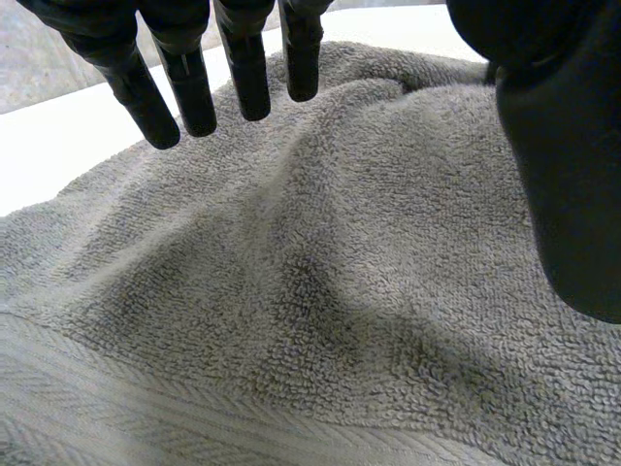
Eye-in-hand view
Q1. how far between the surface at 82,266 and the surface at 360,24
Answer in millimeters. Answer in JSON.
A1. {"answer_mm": 695}

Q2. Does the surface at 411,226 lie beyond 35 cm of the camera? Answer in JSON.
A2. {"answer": false}

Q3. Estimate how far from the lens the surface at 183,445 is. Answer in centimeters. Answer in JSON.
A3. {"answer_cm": 12.3}

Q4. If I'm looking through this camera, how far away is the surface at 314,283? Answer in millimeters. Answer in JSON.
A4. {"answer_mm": 158}

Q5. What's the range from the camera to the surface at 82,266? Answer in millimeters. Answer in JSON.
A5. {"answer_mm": 192}

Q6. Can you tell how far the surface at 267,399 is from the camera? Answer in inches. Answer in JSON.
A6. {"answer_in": 5.1}

